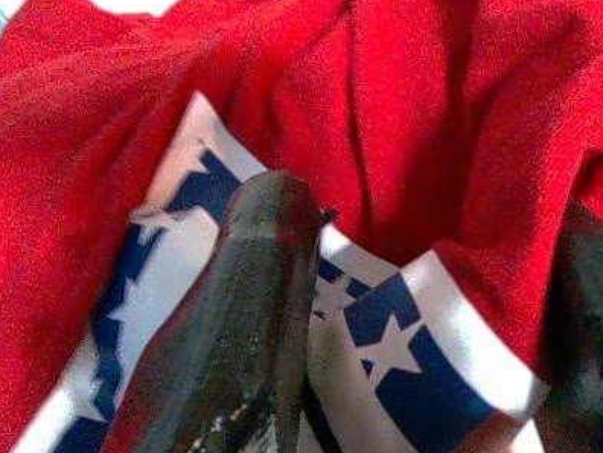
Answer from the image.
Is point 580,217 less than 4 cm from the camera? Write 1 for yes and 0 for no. 0
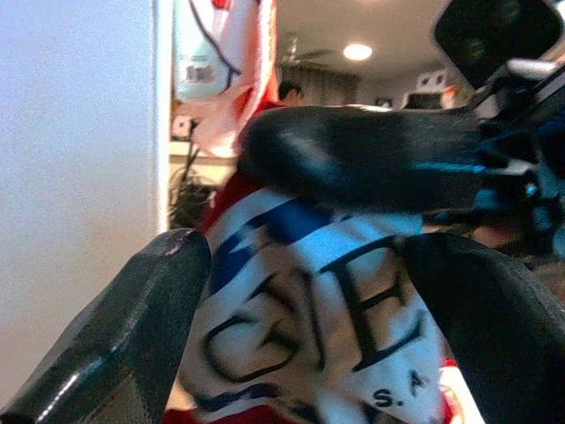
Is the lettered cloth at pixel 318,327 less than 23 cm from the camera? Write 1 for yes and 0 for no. 1
